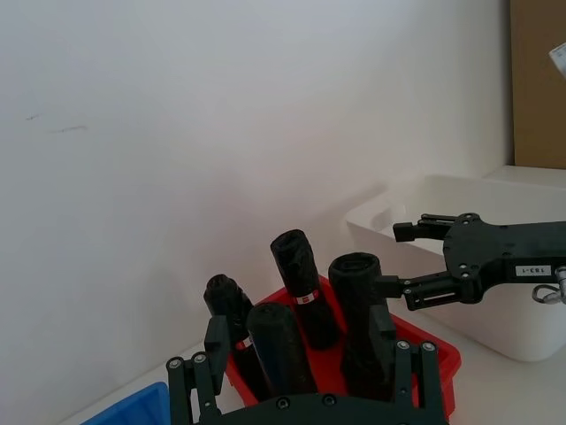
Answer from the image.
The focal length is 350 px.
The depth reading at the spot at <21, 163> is 0.40 metres.
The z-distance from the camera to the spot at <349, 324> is 0.34 metres.
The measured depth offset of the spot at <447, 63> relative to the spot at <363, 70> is 0.09 metres.
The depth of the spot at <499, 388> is 0.34 metres.
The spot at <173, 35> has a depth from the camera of 0.45 metres.
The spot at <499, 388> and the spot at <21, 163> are 0.57 metres apart.
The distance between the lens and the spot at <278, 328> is 0.28 metres.
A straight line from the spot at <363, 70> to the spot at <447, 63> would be 0.22 metres long.
